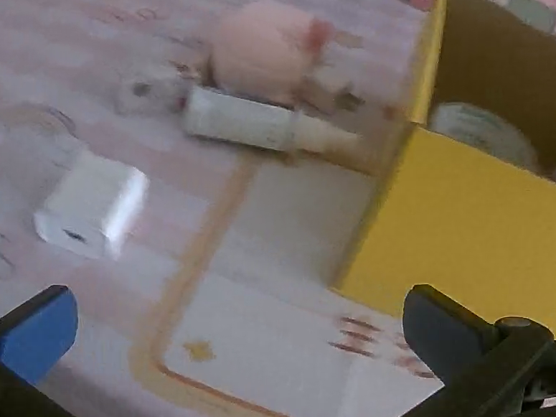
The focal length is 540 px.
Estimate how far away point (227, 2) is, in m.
0.539
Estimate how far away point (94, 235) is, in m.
0.268
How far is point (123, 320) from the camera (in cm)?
25.5
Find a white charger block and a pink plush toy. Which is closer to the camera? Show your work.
White charger block: at (92, 204), depth: about 27.4 cm
Pink plush toy: at (267, 52), depth: about 35.9 cm
Compare the depths: 27.4 < 35.9
Answer: white charger block
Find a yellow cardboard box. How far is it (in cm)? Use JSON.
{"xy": [536, 225], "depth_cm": 20.9}
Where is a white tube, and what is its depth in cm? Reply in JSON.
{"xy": [256, 120], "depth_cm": 34.9}
